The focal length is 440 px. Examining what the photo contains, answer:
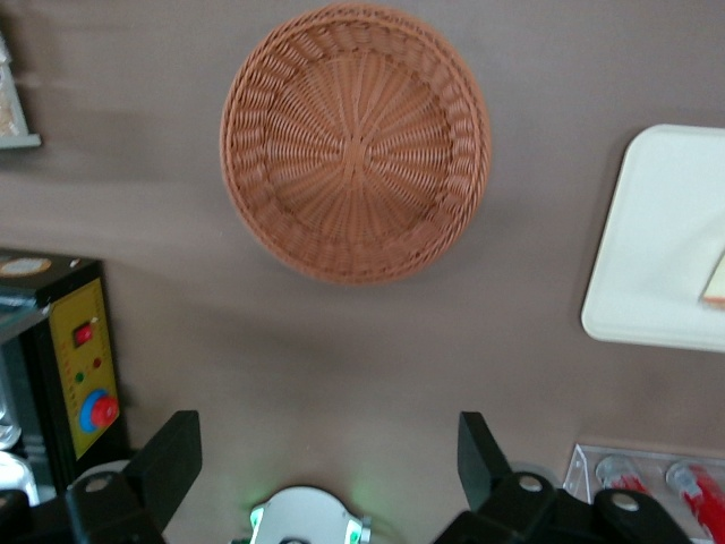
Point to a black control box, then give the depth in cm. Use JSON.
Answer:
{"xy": [68, 363], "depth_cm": 55.4}

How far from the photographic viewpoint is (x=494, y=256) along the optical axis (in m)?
0.556

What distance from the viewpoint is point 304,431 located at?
2.238ft

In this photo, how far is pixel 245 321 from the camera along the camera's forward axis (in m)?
0.622

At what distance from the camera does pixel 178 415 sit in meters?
0.143

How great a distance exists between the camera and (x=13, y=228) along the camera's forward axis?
1.969 ft

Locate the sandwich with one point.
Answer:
(714, 283)

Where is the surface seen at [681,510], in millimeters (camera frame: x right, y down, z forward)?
(462, 340, 641)

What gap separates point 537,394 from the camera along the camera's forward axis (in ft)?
2.044

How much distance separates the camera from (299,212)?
549 millimetres

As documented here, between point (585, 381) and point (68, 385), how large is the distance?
0.688 meters

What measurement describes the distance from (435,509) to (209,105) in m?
0.686

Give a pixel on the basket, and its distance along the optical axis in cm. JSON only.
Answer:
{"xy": [355, 142], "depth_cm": 51.4}

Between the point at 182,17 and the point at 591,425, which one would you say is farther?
the point at 591,425

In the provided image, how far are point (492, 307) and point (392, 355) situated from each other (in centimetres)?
15.2

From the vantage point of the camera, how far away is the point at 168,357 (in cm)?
65.5

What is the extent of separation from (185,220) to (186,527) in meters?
0.570

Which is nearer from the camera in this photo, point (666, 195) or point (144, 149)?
point (666, 195)

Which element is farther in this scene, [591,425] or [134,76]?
[591,425]

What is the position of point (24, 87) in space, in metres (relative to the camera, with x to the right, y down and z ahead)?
(-0.414, -0.231, 0.532)
